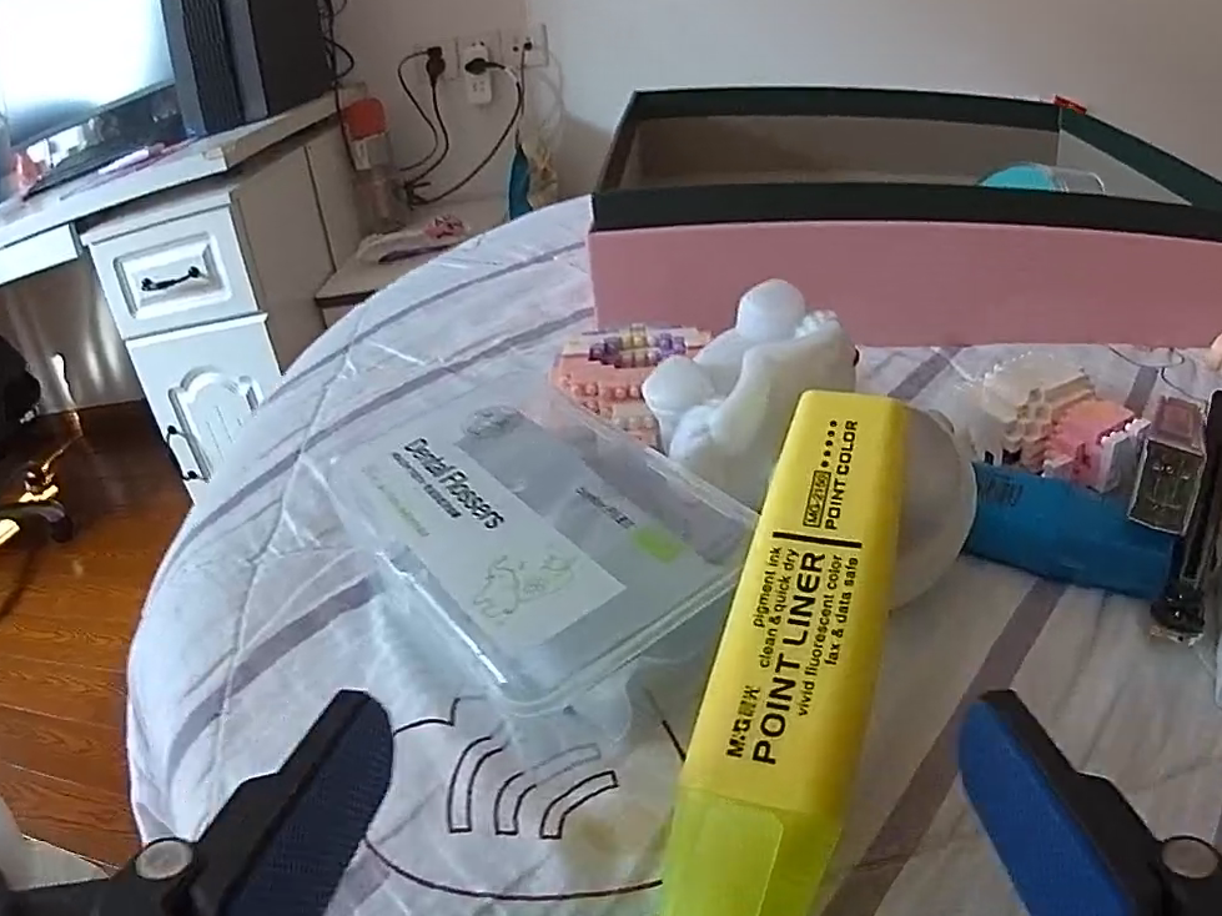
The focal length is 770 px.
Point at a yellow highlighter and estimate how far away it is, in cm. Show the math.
Pixel: (782, 720)
Edges: (711, 672), (869, 710)
Span in pixels = √((869 − 711)² + (710 − 672)²) = 163 px
Actual span ≈ 2.3 cm
Distance from the camera = focal length × actual span ÷ span in pixels = 770 × 2.3 ÷ 163 = 10.9 cm
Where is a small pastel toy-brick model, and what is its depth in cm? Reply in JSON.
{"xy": [601, 371], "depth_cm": 21.2}
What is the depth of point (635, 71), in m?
1.293
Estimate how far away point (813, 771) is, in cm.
9.4
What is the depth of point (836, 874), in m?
0.112
